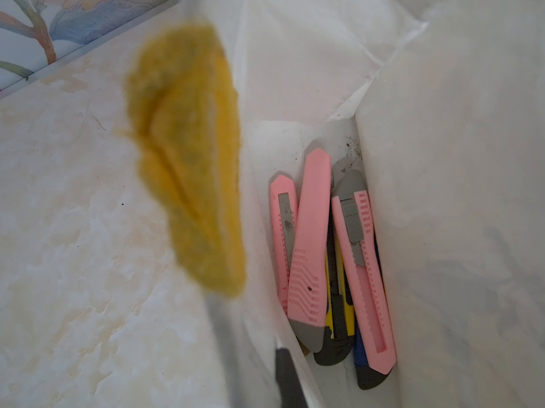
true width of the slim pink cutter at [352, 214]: 3 cm
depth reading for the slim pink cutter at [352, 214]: 25 cm
